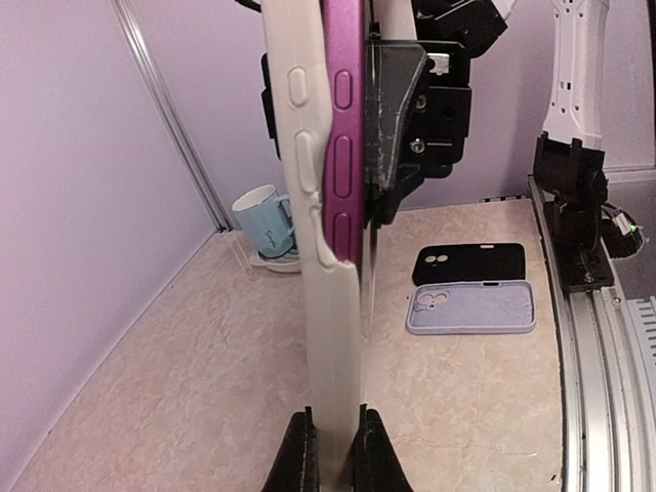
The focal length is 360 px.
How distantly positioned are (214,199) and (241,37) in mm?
419

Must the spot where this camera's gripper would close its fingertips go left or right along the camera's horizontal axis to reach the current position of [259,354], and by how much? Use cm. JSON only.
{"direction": "left", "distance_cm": 9.3}

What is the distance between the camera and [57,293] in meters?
0.526

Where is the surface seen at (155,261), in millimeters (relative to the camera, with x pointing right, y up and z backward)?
(-383, -34, -738)

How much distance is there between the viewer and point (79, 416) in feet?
1.482

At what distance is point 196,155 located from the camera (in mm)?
839

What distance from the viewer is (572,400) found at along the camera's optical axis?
259 mm

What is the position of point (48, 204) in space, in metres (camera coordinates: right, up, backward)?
(-0.511, 0.077, -0.520)

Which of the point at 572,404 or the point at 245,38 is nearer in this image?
the point at 572,404

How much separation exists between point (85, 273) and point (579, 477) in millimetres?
780

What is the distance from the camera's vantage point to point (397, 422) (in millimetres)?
317

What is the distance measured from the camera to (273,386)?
407mm

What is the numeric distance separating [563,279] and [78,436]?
0.718 m

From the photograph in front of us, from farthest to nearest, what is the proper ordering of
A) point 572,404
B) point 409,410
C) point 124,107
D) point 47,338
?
point 124,107 > point 47,338 > point 409,410 > point 572,404

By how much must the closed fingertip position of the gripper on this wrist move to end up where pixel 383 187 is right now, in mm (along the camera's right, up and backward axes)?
(14, 68, -7)

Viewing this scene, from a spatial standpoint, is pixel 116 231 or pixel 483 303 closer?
pixel 483 303

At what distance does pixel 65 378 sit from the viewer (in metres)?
0.512

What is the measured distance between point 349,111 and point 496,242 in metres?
0.486

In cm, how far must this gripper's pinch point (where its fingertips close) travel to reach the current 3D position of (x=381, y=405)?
27.5

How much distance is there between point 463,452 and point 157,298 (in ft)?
2.112

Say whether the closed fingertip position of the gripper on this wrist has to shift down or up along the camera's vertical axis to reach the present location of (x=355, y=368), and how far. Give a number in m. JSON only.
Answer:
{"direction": "up", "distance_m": 0.026}

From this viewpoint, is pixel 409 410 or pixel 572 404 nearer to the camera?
pixel 572 404

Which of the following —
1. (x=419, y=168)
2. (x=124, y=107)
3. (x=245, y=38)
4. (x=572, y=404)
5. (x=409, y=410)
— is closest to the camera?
(x=419, y=168)

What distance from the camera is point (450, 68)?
0.152 m

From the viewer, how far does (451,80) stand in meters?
0.154

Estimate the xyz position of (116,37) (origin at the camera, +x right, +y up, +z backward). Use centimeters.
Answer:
(-48.8, 48.0, -63.4)

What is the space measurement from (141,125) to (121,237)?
0.260 m
